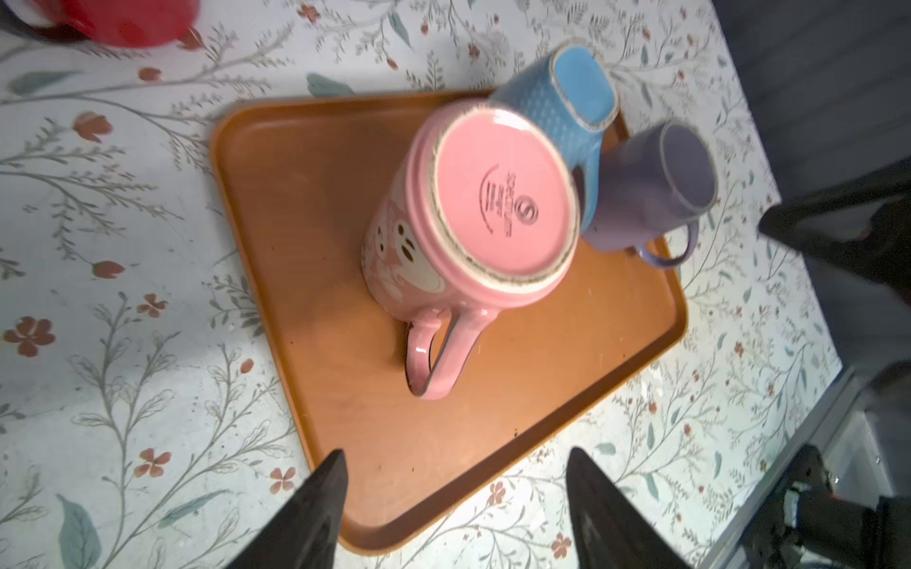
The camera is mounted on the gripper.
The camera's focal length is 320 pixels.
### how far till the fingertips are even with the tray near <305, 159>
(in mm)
Approx. 166 millimetres.

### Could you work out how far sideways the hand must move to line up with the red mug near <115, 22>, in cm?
It's 17.5 centimetres left.

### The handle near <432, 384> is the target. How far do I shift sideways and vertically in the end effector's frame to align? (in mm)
The gripper should go 11 millimetres left and 30 millimetres down.

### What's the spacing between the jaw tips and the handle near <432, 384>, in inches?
Estimated at 2.9 inches.

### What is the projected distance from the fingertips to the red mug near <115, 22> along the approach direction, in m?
Around 0.147 metres forward.

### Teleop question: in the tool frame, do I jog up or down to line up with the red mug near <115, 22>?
Shift up.

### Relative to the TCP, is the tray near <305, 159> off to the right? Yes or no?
no

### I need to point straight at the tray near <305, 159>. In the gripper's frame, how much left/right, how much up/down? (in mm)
Aligning the claw with the tray near <305, 159> in the gripper's frame takes 98 millimetres left and 62 millimetres up.

